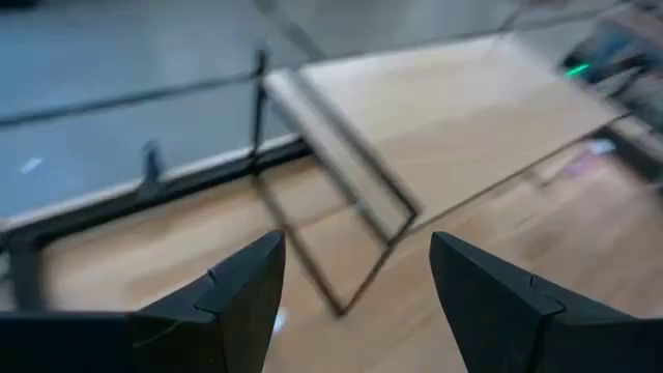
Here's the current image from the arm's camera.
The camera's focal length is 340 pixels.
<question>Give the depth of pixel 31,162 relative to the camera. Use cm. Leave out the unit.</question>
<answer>129</answer>
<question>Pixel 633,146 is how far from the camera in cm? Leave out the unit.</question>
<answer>62</answer>
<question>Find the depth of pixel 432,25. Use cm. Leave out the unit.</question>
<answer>276</answer>
